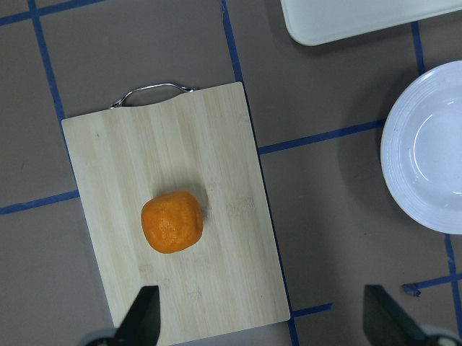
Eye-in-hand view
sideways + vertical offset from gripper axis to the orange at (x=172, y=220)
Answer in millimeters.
Go 83 millimeters left and 21 millimeters down.
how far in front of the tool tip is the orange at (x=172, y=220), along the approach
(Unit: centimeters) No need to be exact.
22 centimeters forward.
